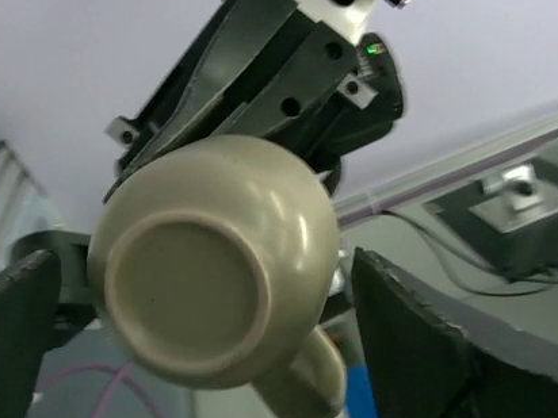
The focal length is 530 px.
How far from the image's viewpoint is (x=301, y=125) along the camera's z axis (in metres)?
0.21

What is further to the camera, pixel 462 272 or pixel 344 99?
pixel 462 272

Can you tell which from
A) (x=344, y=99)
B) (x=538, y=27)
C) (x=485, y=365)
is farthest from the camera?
(x=538, y=27)

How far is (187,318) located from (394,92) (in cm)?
22.4

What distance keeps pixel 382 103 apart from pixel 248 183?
0.20 m

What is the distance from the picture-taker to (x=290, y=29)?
0.22 meters

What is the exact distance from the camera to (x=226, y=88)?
200 millimetres

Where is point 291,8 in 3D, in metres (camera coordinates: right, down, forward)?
(0.005, -0.083, 0.217)

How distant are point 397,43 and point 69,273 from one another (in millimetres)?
505

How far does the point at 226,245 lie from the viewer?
0.13 m

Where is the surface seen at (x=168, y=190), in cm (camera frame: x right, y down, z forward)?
(-2.8, -0.5, 13.2)

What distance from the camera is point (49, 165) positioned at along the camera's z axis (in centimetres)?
69.0

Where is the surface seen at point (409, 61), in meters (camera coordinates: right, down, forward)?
(0.170, -0.194, 0.708)

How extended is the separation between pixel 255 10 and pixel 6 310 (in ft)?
0.50

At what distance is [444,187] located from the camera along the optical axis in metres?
0.80

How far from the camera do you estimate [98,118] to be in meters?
0.67

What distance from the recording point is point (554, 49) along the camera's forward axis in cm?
73.4

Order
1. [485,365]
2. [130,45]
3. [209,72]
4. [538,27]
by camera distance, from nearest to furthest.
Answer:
[485,365]
[209,72]
[130,45]
[538,27]

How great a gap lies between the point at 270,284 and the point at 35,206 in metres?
0.64

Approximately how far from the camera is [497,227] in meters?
0.80

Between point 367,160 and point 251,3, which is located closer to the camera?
point 251,3

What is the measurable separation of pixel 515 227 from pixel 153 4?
1.896 feet

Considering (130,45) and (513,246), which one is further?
(513,246)
